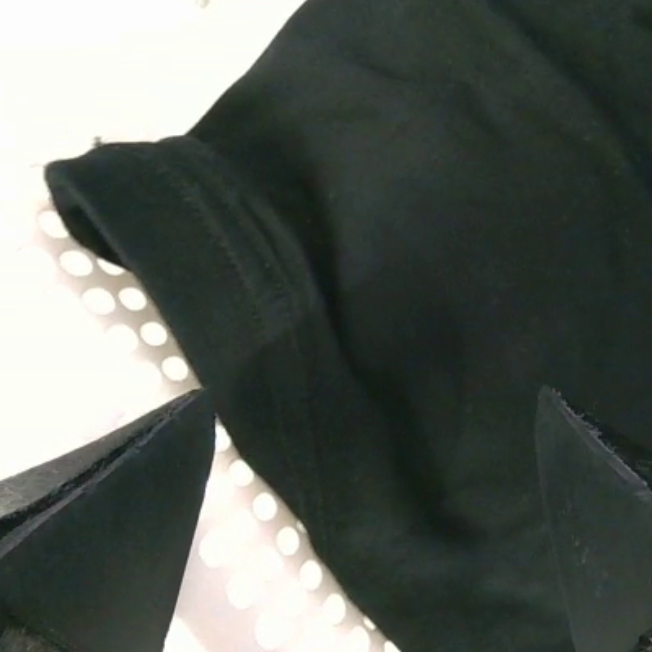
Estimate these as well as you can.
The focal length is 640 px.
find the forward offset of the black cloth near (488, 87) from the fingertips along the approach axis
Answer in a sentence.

Moving straight along its axis, the tool tip reaches the level of the black cloth near (488, 87) after 7.2 cm.

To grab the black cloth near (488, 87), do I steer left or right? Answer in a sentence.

In the photo, the black cloth near (488, 87) is found to the right of the gripper.

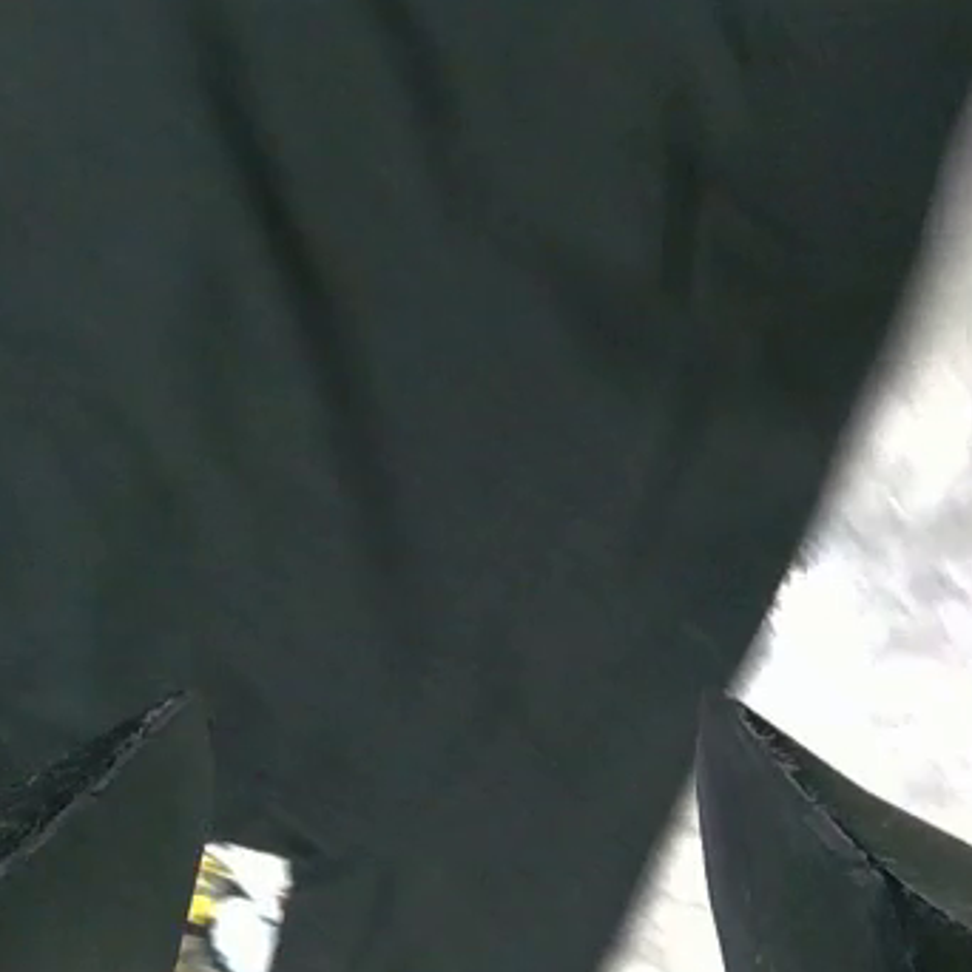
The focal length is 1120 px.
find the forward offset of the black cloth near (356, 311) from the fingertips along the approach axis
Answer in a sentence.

Moving straight along its axis, the tool tip reaches the level of the black cloth near (356, 311) after 10.8 cm.

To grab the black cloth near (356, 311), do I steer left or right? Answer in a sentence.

In the photo, the black cloth near (356, 311) is found to the left of the gripper.

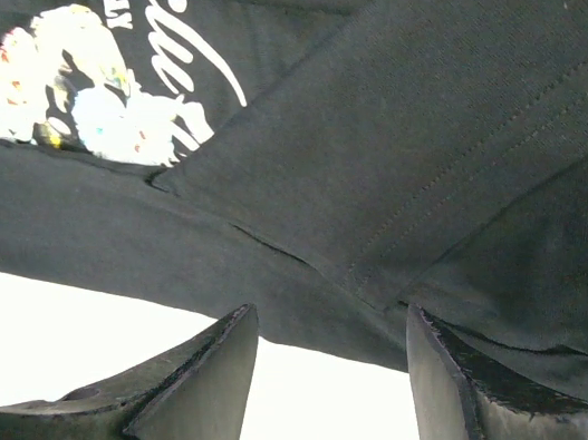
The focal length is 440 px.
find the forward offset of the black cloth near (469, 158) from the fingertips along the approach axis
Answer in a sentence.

Moving straight along its axis, the tool tip reaches the level of the black cloth near (469, 158) after 3.6 cm.

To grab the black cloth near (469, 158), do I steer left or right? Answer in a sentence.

In the photo, the black cloth near (469, 158) is found to the right of the gripper.

